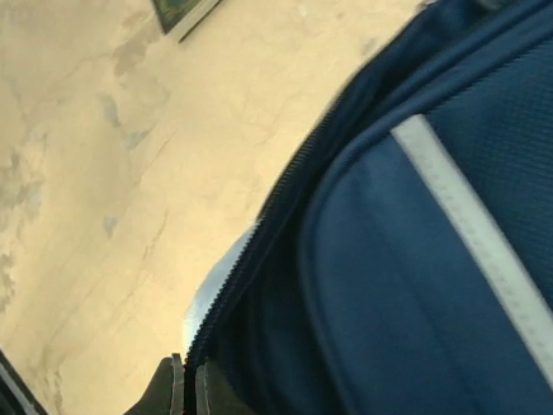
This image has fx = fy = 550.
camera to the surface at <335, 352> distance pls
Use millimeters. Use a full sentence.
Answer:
In camera coordinates, the surface at <335, 352> has a depth of 181mm.
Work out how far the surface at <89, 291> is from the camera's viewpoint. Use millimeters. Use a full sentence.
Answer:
From where the picture was taken, the surface at <89, 291> is about 433mm away.
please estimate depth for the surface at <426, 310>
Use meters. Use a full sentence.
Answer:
The surface at <426, 310> is at a depth of 0.183m.
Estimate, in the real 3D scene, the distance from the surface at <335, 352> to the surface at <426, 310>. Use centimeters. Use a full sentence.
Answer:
The direct distance between the surface at <335, 352> and the surface at <426, 310> works out to 3.2cm.
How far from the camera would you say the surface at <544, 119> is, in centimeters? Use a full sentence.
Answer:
The estimated depth of the surface at <544, 119> from the camera is 18.4cm.
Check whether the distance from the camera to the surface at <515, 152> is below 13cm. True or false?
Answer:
false
